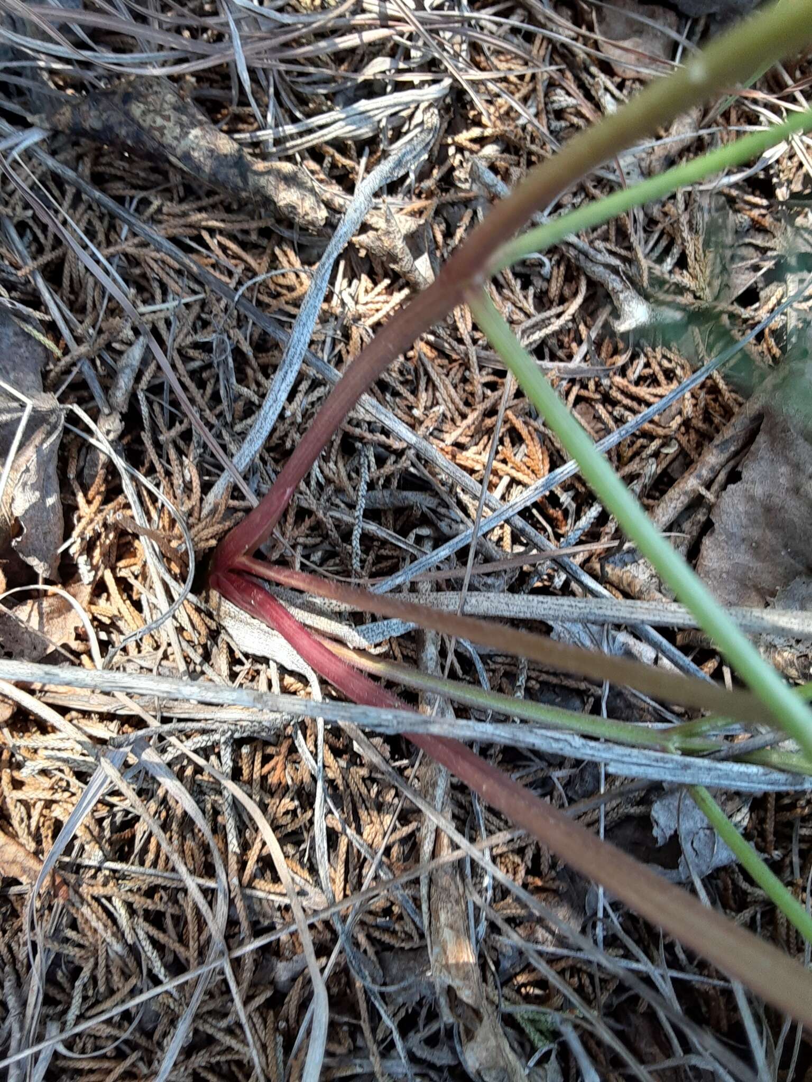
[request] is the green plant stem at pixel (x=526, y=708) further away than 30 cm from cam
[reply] no
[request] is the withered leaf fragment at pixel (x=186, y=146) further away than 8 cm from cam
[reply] yes
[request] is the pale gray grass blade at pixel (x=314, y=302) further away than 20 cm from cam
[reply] no
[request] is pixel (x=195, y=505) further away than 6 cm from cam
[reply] yes
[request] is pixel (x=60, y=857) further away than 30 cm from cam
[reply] no
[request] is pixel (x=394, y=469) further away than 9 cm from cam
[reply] yes
